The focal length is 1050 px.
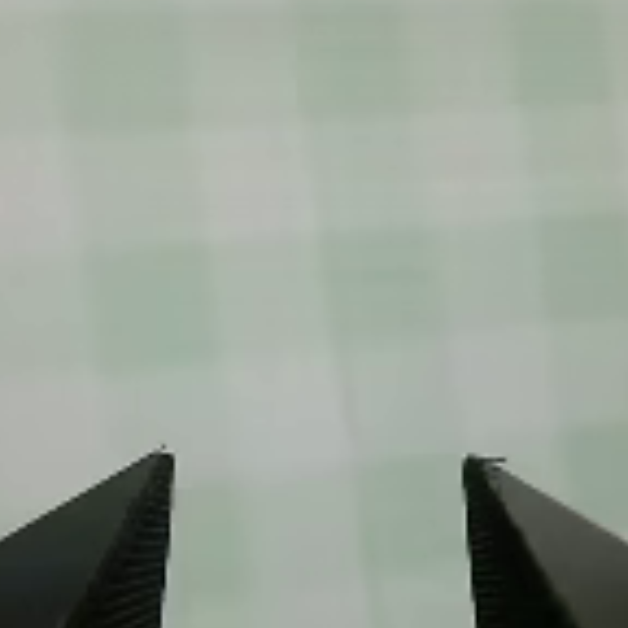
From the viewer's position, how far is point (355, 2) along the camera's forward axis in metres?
0.36

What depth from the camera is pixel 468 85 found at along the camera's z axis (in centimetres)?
37.2

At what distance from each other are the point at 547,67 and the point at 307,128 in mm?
95

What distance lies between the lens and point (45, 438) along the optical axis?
327 mm

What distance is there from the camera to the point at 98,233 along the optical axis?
33.5 cm

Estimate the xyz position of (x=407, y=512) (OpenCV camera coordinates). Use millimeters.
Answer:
(32, 68, 356)

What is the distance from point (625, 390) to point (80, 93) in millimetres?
217

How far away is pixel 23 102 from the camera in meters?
0.33

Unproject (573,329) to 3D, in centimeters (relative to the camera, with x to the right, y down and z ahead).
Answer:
(9.4, 0.6, 37.7)

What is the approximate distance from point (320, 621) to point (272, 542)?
3.1 centimetres

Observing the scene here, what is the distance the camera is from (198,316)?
0.34 metres

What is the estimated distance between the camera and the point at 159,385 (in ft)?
1.11

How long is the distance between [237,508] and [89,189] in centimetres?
11.3

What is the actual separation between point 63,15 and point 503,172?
0.16 m

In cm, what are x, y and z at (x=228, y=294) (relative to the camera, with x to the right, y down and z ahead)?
(-2.8, -0.6, 34.5)

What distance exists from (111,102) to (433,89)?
0.11 meters

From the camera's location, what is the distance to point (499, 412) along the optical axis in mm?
367

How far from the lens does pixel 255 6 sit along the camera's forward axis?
355 mm
